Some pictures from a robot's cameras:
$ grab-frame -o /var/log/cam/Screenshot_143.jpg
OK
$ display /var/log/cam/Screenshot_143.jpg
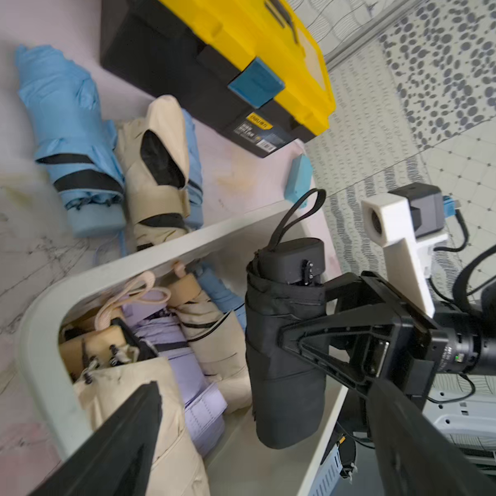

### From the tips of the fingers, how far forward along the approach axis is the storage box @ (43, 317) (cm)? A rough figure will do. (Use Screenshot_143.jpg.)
4

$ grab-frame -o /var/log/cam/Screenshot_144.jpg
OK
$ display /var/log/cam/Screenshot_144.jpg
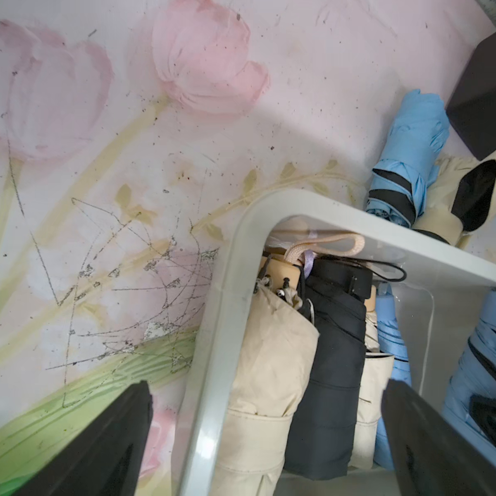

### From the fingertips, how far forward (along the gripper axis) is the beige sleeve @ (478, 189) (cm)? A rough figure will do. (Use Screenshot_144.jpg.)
21

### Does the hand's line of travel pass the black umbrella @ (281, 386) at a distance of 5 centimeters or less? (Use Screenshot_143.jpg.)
No.

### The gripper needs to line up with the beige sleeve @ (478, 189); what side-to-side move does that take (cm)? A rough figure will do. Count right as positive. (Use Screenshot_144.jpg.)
22

